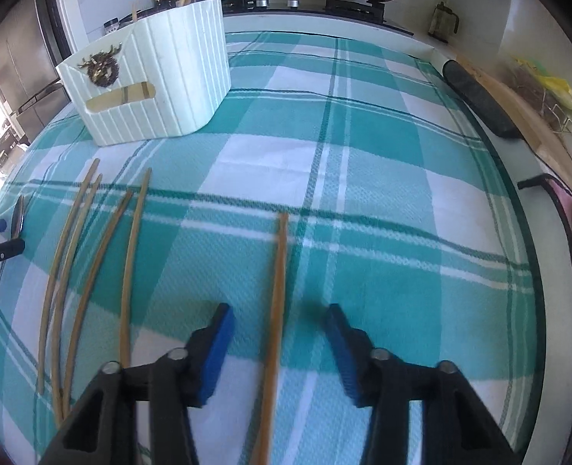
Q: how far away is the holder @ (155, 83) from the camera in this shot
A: Roughly 14.7 centimeters from the viewpoint.
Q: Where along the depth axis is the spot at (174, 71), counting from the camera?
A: I'd estimate 14.3 centimeters.
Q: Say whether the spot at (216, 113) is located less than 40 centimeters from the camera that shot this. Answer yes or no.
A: Yes.
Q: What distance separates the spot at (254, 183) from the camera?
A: 16.8 centimeters from the camera.
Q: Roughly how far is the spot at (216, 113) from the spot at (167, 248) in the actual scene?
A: Close to 15.8 centimeters.
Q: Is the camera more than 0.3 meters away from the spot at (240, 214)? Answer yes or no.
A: No.
